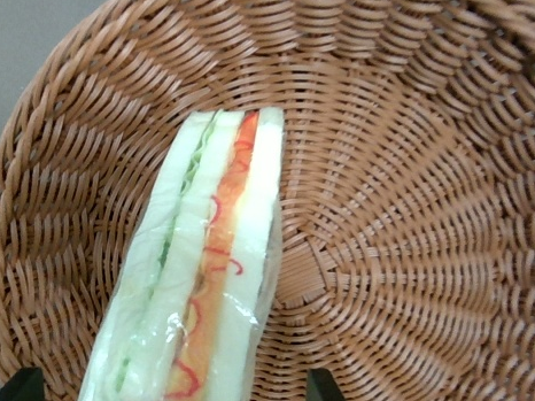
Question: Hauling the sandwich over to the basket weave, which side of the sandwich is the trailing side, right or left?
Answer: left

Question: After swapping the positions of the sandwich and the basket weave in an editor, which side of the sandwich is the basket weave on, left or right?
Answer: left

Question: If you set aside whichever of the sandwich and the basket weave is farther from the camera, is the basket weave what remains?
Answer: no

